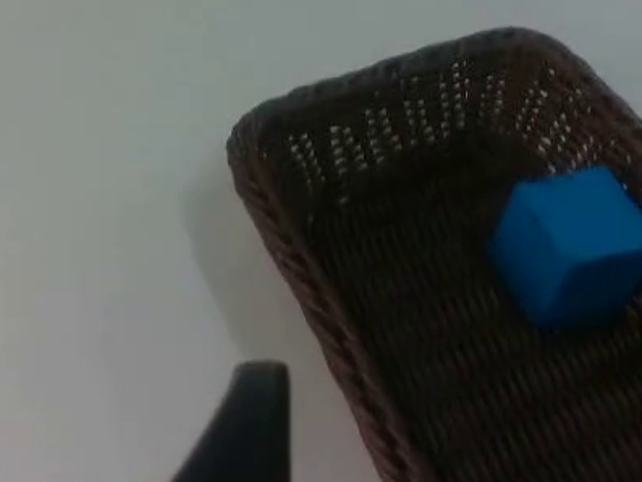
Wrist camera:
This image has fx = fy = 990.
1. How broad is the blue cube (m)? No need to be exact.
The blue cube is approximately 0.07 metres in width.
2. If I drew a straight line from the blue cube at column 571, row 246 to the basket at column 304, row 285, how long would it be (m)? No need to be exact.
The vector from the blue cube to the basket has a length of 0.12 metres.
